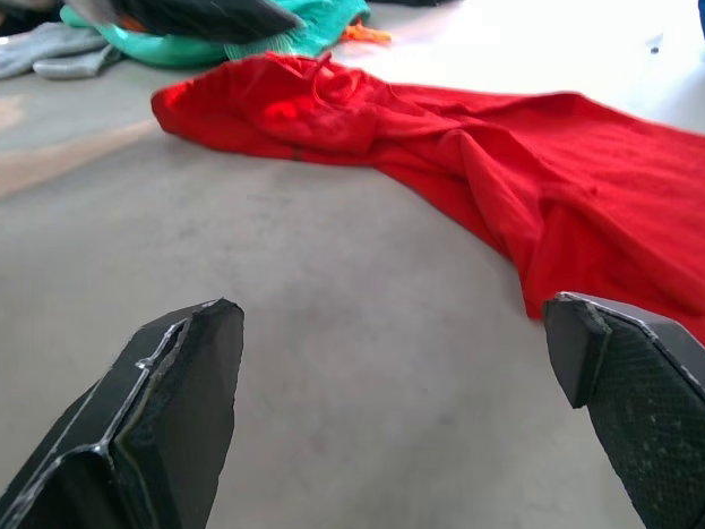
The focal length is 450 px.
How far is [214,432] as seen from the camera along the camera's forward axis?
0.079 metres

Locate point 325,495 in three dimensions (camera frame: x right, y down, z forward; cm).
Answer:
(-0.8, 7.1, 13.6)

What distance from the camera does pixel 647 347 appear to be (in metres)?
0.069

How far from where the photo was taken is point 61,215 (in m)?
0.262

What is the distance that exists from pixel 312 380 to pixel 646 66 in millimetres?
474

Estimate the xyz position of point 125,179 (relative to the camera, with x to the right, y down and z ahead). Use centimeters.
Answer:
(-15.1, -5.6, 29.1)

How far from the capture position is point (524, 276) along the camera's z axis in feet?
0.642

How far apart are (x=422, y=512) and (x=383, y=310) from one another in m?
0.084

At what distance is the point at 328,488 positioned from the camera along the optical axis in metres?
0.138

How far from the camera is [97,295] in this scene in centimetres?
21.1

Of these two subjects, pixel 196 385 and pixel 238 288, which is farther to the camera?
pixel 238 288

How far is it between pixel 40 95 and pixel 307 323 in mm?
398

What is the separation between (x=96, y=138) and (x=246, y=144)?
0.129 metres

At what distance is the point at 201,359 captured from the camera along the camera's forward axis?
74mm

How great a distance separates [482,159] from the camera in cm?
23.3

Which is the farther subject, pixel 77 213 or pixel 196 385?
pixel 77 213

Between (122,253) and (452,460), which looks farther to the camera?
(122,253)
